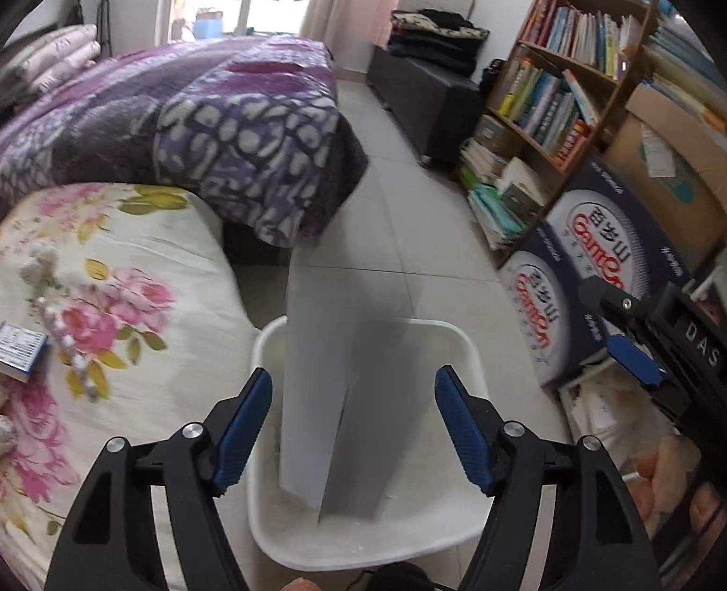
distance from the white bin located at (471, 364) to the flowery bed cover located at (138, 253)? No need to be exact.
0.39 m
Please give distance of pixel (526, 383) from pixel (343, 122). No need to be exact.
0.70 m
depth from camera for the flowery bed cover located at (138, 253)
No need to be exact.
0.25 m
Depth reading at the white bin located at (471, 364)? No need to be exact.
0.29 m
